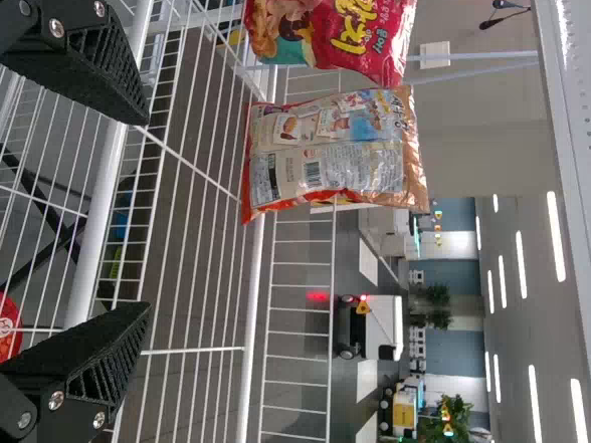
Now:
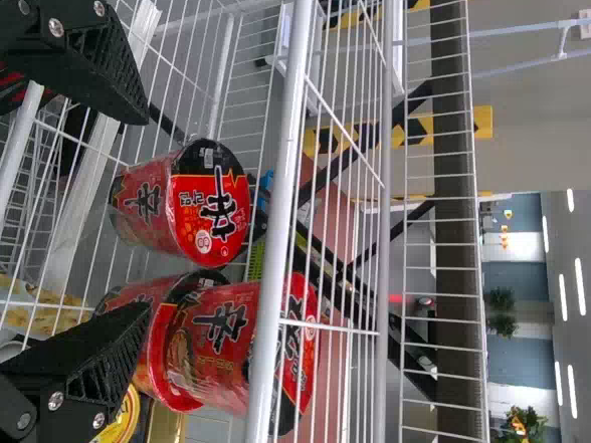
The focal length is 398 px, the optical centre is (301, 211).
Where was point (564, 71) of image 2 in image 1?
[488, 86]
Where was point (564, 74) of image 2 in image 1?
[488, 89]
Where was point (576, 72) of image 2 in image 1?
[498, 88]
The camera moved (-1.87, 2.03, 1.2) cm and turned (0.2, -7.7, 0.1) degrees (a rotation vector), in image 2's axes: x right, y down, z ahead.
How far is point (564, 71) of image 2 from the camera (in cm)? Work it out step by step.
In image 1: (488, 86)
Lens distortion: small
With the camera's turn undone = (488, 86) rotated by (-0.2, 7.7, -0.1) degrees = (558, 78)
Shift in y = 78 - 71 = 7 px, too small to triangulate
Depth by eye ≈ 138.2 cm
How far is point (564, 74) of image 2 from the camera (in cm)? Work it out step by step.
In image 1: (488, 89)
Lens distortion: small
With the camera's turn undone = (488, 89) rotated by (-0.2, 7.7, -0.1) degrees = (558, 81)
Shift in y = 81 - 74 = 7 px, too small to triangulate
Depth by eye ≈ 138.0 cm
